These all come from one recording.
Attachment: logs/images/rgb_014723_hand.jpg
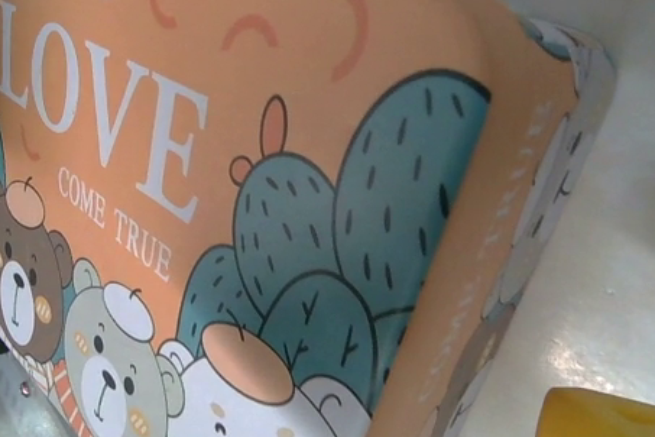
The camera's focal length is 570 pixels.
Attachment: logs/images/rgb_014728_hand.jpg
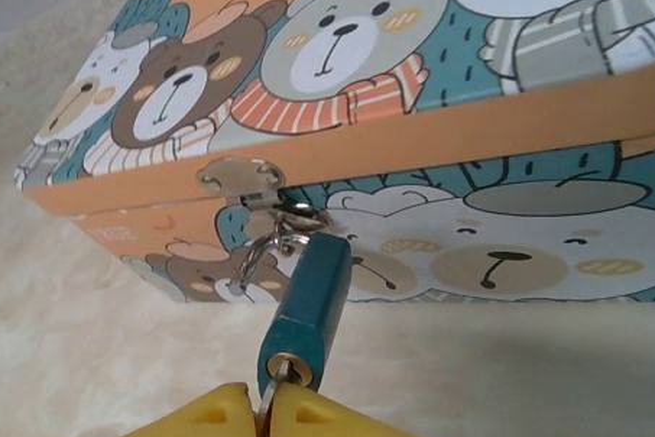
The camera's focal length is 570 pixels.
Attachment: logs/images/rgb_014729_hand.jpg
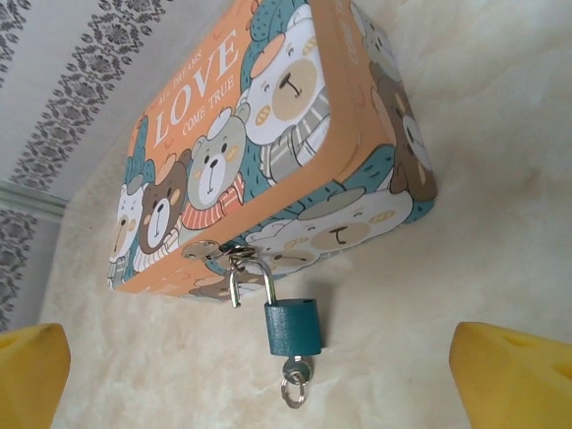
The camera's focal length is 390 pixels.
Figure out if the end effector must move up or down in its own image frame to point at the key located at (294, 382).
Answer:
down
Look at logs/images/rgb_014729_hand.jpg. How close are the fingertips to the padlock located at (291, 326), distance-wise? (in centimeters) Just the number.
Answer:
8.9
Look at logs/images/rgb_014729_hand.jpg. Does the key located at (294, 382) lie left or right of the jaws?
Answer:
right
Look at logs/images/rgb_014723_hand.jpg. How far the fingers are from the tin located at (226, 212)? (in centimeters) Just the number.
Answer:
3.4
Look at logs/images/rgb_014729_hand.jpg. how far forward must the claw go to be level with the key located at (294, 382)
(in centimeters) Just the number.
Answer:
6.0
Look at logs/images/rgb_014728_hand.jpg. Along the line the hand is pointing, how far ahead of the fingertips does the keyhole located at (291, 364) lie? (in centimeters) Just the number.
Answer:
0.7
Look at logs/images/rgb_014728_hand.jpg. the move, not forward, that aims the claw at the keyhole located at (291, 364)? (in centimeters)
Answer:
right 0.6, up 0.5
